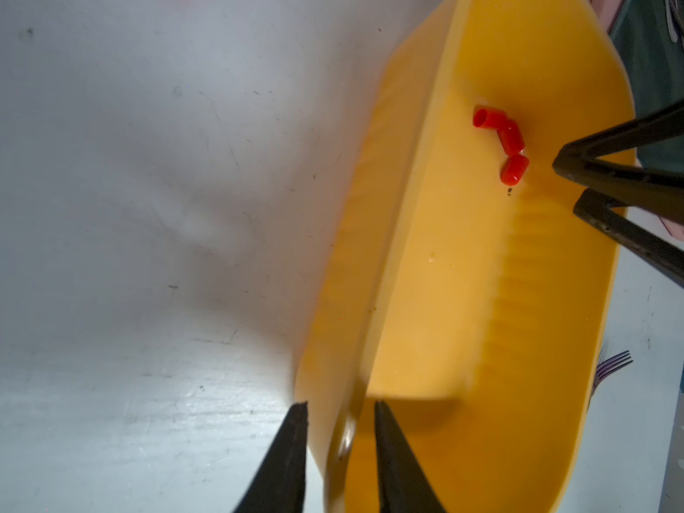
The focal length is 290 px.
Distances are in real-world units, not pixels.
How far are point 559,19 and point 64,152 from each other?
21.9 centimetres

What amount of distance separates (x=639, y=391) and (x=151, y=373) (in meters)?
0.564

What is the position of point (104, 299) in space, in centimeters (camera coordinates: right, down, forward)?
(-8.8, 1.5, 10.6)

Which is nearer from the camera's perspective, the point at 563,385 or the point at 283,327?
the point at 283,327

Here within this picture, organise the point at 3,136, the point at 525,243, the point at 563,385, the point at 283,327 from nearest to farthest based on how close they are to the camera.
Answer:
1. the point at 3,136
2. the point at 283,327
3. the point at 563,385
4. the point at 525,243

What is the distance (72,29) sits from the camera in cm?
9.6

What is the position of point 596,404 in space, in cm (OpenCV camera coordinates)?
(28.5, 15.5, 32.7)

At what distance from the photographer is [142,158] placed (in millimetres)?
108

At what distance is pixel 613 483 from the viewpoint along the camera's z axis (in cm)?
37.0

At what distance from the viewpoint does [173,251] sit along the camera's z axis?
0.116m

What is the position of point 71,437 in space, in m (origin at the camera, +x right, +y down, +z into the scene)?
(-0.099, 0.062, 0.105)

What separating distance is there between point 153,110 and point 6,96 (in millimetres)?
40

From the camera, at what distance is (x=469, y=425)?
0.195 m

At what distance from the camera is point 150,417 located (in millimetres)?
117

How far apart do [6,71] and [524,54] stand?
0.730 feet

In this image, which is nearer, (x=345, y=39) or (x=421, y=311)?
(x=345, y=39)

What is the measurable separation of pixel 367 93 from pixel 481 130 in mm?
85

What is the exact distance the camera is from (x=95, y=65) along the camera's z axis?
99 mm

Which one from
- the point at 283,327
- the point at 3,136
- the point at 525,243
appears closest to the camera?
the point at 3,136

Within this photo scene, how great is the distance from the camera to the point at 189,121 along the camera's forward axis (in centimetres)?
11.4

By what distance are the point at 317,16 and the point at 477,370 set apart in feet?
0.730

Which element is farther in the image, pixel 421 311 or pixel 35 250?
pixel 421 311

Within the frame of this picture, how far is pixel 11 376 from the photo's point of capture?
9.6cm
